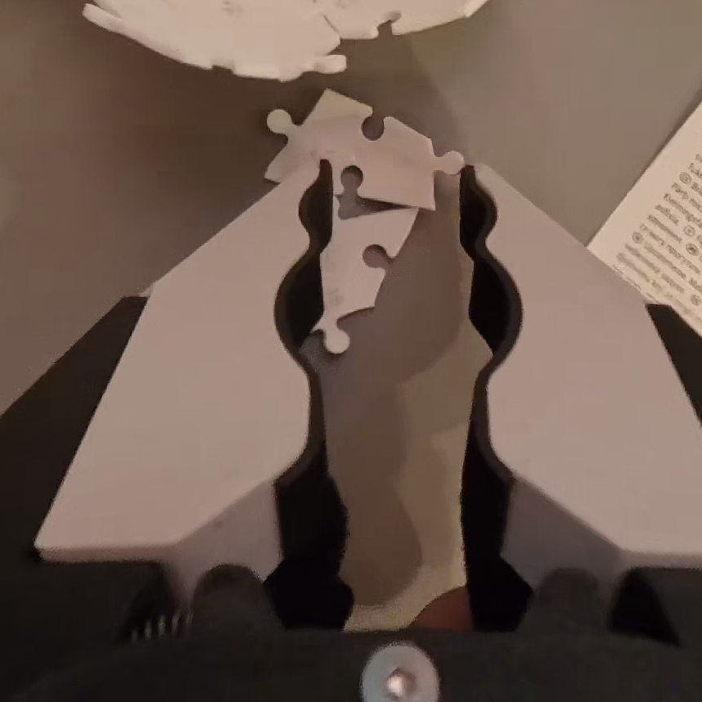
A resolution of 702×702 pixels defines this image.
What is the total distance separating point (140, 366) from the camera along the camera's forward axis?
0.086 meters

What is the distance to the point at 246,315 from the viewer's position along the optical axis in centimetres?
9.3

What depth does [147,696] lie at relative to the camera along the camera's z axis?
5.6 cm

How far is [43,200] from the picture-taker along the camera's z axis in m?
0.154

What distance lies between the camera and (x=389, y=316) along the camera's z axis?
15.9 cm

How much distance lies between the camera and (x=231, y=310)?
9.4 cm

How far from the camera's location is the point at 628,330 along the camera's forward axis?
88 millimetres

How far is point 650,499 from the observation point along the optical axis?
70 millimetres

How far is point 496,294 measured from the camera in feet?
0.333
